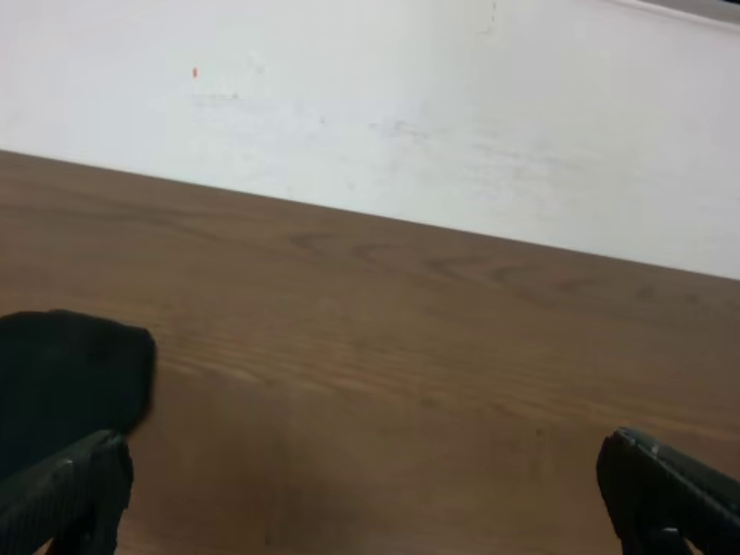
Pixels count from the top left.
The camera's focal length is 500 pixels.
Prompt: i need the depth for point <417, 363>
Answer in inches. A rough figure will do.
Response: It's roughly 22 in from the lens.

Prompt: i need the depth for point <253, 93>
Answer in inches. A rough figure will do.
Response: It's roughly 27 in from the lens.

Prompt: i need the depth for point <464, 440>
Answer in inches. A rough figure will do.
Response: It's roughly 20 in from the lens.

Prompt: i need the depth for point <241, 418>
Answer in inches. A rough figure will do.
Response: It's roughly 18 in from the lens.

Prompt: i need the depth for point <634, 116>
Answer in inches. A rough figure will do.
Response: It's roughly 27 in from the lens.

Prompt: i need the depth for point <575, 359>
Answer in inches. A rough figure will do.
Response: It's roughly 25 in from the lens.

